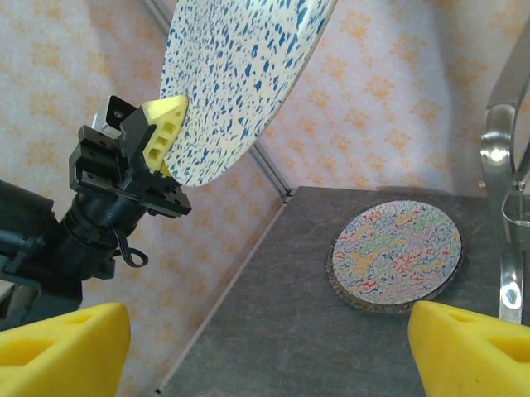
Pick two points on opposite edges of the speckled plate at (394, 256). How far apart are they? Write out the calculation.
True span ≈ 26.6 cm
Edge pixels: (333, 286), (456, 225)
Apparent span = √((456 - 333)² + (286 - 225)²) = 137 px
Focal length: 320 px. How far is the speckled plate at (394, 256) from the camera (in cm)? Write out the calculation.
Depth = focal length × true span / apparent span = 320 × 26.6 / 137 = 62.1 cm
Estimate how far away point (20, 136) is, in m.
0.59
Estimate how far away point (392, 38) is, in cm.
52.0
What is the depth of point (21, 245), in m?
0.27
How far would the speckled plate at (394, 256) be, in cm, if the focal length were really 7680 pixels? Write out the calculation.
Depth = focal length × true span / apparent span = 7680 × 26.6 / 137 = 1491.2 cm
